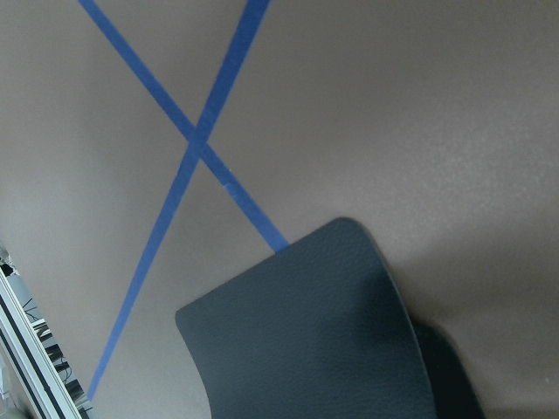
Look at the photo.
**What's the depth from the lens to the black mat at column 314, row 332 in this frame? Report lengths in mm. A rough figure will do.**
179

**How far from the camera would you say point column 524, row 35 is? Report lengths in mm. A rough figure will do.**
101

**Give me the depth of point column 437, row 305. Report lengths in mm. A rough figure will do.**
138

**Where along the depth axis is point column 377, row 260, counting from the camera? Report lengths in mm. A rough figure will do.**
147

